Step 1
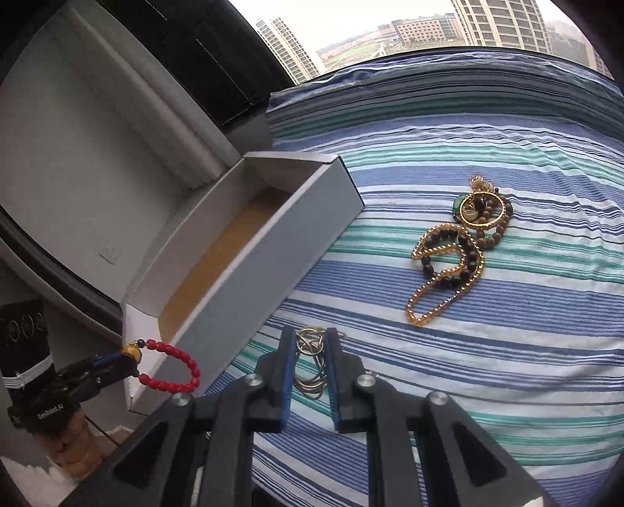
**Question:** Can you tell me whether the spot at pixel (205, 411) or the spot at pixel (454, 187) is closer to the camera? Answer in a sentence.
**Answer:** Measured from the camera, the closer of the spot at pixel (205, 411) and the spot at pixel (454, 187) is the spot at pixel (205, 411).

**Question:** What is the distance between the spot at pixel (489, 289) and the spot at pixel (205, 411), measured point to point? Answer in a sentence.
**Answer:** The actual distance between the spot at pixel (489, 289) and the spot at pixel (205, 411) is close to 25.2 cm.

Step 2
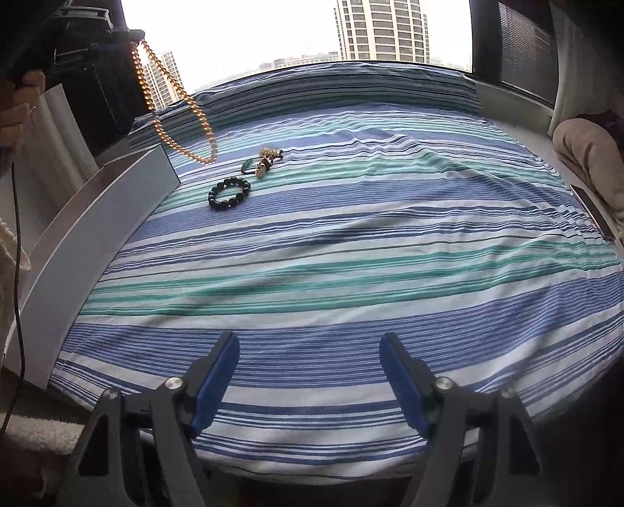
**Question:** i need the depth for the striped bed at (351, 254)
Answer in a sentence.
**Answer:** The range from the camera to the striped bed at (351, 254) is 21.5 cm.

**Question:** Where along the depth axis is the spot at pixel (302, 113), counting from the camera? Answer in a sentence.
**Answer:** The distance between the lens and the spot at pixel (302, 113) is 51.8 cm.

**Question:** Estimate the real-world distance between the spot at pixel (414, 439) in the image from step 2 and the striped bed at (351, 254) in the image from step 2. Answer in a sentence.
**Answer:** As the crow flies, the spot at pixel (414, 439) in the image from step 2 to the striped bed at (351, 254) in the image from step 2 is 16.2 cm.

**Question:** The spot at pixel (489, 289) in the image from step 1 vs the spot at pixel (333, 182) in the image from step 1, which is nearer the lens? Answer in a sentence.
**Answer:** Measured from the camera, the closer of the spot at pixel (489, 289) in the image from step 1 and the spot at pixel (333, 182) in the image from step 1 is the spot at pixel (489, 289) in the image from step 1.

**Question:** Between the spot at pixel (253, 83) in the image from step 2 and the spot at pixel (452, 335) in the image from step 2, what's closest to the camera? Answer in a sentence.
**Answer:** Of the spot at pixel (253, 83) in the image from step 2 and the spot at pixel (452, 335) in the image from step 2, nearest the camera position is the spot at pixel (452, 335) in the image from step 2.

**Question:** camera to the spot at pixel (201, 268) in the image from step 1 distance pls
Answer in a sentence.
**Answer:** The picture puts the spot at pixel (201, 268) in the image from step 1 at a depth of 45.6 cm.

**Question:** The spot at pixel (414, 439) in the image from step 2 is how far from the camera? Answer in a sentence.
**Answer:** In camera coordinates, the spot at pixel (414, 439) in the image from step 2 has a depth of 11.3 cm.

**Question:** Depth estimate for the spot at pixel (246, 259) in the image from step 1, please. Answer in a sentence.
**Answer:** The camera's distance to the spot at pixel (246, 259) in the image from step 1 comes out to 26.2 cm.

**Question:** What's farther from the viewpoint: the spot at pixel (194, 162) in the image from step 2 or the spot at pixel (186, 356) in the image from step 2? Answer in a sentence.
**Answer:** Of the spot at pixel (194, 162) in the image from step 2 and the spot at pixel (186, 356) in the image from step 2, the one farther from the camera is the spot at pixel (194, 162) in the image from step 2.

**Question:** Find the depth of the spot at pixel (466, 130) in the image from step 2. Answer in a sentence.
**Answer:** The depth of the spot at pixel (466, 130) in the image from step 2 is 37.3 cm.

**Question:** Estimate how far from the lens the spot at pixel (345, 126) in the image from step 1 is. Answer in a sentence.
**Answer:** The camera sees the spot at pixel (345, 126) in the image from step 1 at a depth of 49.9 cm.

